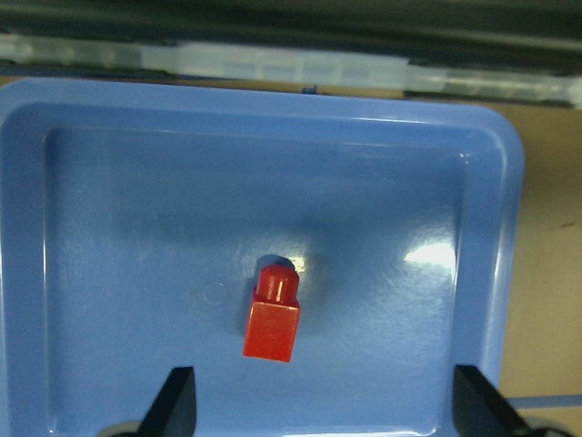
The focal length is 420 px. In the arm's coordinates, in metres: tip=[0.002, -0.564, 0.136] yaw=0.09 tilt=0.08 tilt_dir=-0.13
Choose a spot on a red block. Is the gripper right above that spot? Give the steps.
Red block: pixel (274, 316)
Where the gripper would land: (298, 287)
Offset right in the picture: about -0.017 m
Offset up in the picture: about -0.015 m
Picture right, in the arm's axes = (cos(yaw), sin(yaw)) = (cos(0.09), sin(0.09)) = (0.996, 0.090)
Picture up, in the arm's axes = (-sin(yaw), cos(yaw)) = (-0.090, 0.996)
Move = offset right * picture right + offset up * picture up = -0.017 * (0.996, 0.090) + (-0.015) * (-0.090, 0.996) = (-0.016, -0.016) m
New position = tip + move = (0.002, -0.564) + (-0.016, -0.016) = (-0.014, -0.580) m
Distance to move = sqrt((-0.016)^2 + (-0.016)^2) = 0.023 m
Lined up (within 0.02 m)? 0.023 >= 0.02, so no
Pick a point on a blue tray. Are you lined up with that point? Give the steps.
Blue tray: pixel (150, 196)
Where the gripper would land: (298, 287)
Offset right in the picture: about -0.096 m
Offset up in the picture: about 0.060 m
Picture right, in the arm's axes = (cos(yaw), sin(yaw)) = (cos(0.09), sin(0.09)) = (0.996, 0.090)
Picture up, in the arm's axes = (-sin(yaw), cos(yaw)) = (-0.090, 0.996)
Move = offset right * picture right + offset up * picture up = -0.096 * (0.996, 0.090) + 0.060 * (-0.090, 0.996) = (-0.101, 0.051) m
New position = tip + move = (0.002, -0.564) + (-0.101, 0.051) = (-0.099, -0.513) m
Distance to move = sqrt((-0.101)^2 + 0.051^2) = 0.113 m
Lined up (within 0.02 m)? 0.113 >= 0.02, so no
